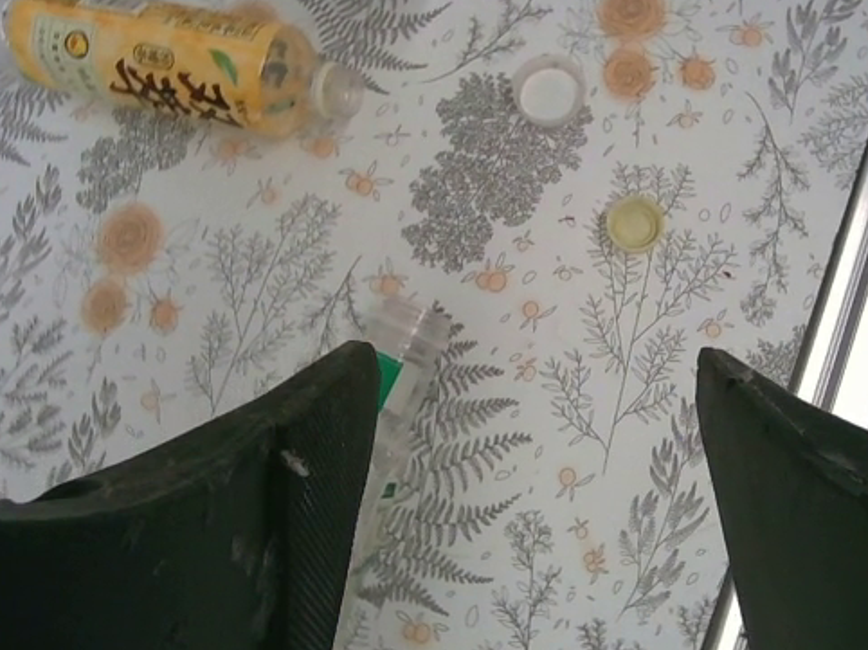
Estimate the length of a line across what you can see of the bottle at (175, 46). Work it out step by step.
Actual span ≈ 5.9 cm
Edges: (162, 111), (184, 5)
Span in pixels = sqrt((184 - 162)^2 + (111 - 5)^2) = 108 px
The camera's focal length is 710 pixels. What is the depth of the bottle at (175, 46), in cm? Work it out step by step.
Depth = focal length * actual span / span in pixels = 710 * 5.9 / 108 = 38.8 cm
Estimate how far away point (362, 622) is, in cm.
35.6
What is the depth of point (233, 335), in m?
0.396
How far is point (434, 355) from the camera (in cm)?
34.1
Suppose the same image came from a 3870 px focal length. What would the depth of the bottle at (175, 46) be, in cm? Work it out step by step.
Depth = focal length * actual span / span in pixels = 3870 * 5.9 / 108 = 211.4 cm
